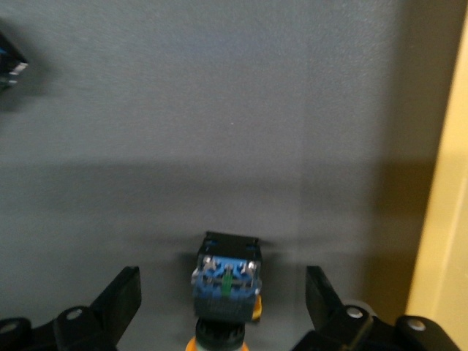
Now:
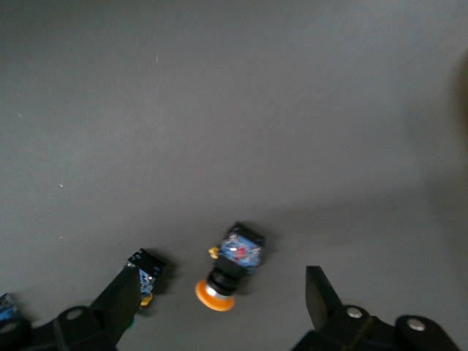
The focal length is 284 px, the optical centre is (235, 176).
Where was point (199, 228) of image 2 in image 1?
out of view
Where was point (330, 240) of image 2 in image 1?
[143, 109]
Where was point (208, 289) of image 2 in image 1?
out of view
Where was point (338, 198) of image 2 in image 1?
[174, 37]
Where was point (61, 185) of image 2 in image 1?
out of view
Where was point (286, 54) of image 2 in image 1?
out of view
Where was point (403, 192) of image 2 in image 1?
[277, 67]
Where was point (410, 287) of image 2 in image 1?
[238, 224]
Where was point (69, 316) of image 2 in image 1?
on the gripper
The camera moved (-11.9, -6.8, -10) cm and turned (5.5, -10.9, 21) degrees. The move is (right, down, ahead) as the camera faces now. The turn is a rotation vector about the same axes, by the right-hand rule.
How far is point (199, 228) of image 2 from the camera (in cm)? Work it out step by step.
Match in image 1: out of view, so can't triangulate
Estimated depth ~ 28.4 cm
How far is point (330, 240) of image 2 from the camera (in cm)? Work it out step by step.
Match in image 1: (143, 109)
Lens distortion: small
Corrected for the turn = (143, 109) rotated by (-5.5, 10.9, -21) degrees = (188, 165)
Parallax in x = 188 - 330 = -142 px
Pixels from centre = 188 - 235 = -47 px
Depth = (focal length * move right - pixels from centre * move ahead) / parallax = (284 * (-11.9) - (-47) * (-10)) / (-142) = (-3379.6 - 470) / (-142) = -3849.6 / (-142) = 27.1 cm
